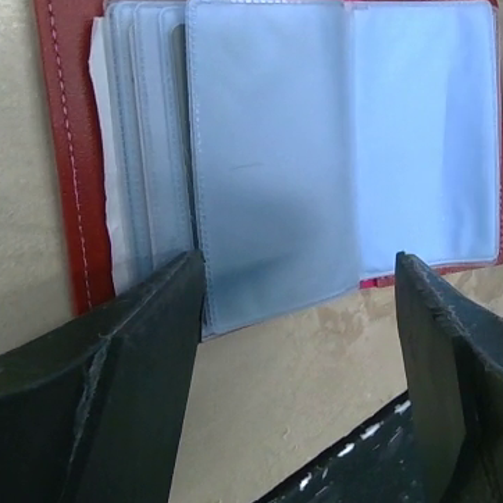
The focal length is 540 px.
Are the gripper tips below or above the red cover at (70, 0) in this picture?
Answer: below
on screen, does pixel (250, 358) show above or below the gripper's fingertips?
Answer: below
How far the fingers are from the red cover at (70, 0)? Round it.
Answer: 9 cm
